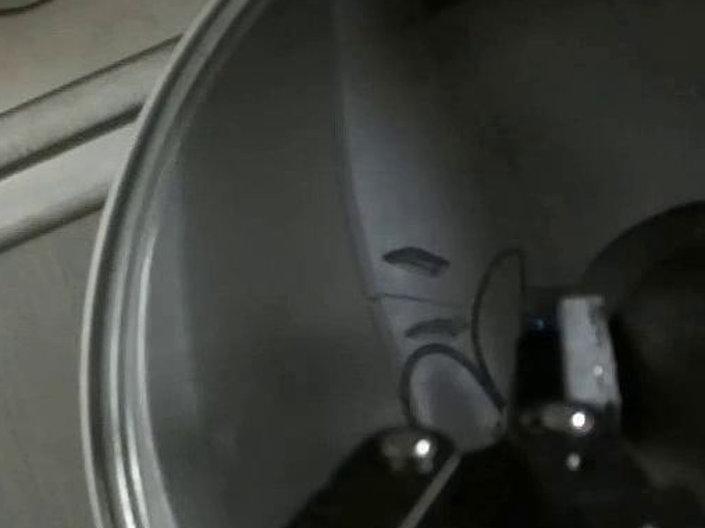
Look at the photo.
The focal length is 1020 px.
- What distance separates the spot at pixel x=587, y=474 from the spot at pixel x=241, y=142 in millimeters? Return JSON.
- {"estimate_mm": 142}
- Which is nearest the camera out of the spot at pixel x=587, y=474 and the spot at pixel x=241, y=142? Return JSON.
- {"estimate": "spot at pixel x=587, y=474"}
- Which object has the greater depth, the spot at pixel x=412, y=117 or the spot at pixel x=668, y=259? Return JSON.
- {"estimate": "spot at pixel x=412, y=117"}
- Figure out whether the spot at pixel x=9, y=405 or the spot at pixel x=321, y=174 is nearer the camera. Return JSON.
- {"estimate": "spot at pixel x=321, y=174"}
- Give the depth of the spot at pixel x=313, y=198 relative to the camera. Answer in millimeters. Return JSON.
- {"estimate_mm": 234}
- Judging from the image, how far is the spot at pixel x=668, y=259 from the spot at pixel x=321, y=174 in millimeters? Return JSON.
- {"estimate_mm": 92}
